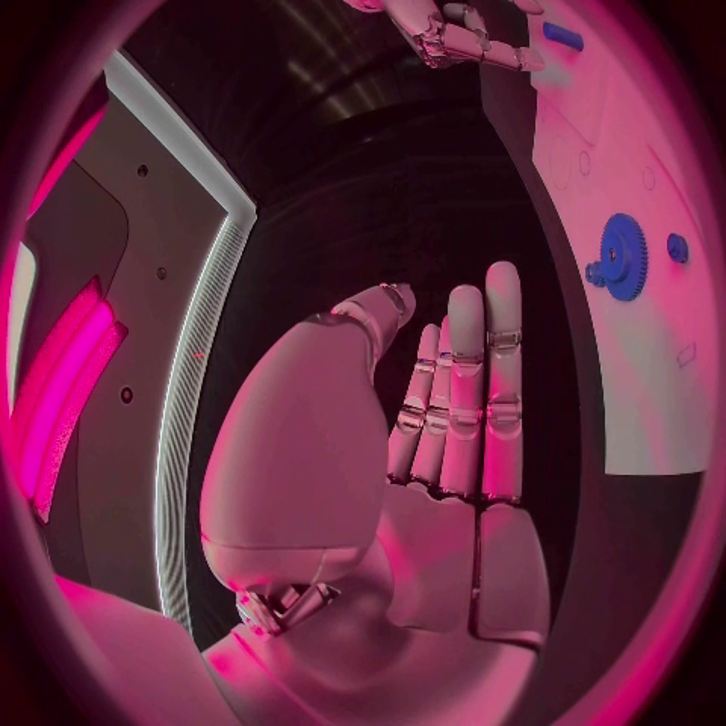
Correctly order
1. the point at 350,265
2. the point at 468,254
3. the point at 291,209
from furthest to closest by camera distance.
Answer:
1. the point at 291,209
2. the point at 350,265
3. the point at 468,254

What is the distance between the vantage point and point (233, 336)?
3.756 feet

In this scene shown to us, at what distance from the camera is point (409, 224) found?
0.796 metres

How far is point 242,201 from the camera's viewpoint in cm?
140.6

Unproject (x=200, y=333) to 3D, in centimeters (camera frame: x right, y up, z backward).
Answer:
(-118.7, 17.4, -118.6)

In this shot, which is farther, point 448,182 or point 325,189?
point 325,189

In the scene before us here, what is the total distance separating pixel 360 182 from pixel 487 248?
756 millimetres

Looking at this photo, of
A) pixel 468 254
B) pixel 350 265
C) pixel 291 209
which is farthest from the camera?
pixel 291 209

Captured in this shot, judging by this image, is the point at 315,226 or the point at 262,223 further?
the point at 262,223

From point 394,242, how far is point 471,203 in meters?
0.367

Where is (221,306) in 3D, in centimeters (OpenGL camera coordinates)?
(-108.1, 34.5, -129.4)

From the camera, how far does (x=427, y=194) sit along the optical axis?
794 millimetres

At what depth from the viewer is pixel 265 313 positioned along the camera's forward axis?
1049 millimetres

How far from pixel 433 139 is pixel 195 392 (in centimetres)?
197.4

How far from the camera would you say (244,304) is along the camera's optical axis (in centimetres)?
116.9

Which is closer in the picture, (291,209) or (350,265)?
(350,265)

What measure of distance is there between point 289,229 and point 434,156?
0.920 m

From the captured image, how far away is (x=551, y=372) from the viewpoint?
490 mm

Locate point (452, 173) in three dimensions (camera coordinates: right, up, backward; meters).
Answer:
(0.413, 0.726, -0.767)

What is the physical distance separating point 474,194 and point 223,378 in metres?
1.570

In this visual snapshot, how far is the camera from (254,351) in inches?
40.23

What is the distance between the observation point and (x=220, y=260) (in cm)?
128.1

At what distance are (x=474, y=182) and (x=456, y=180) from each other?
0.085m
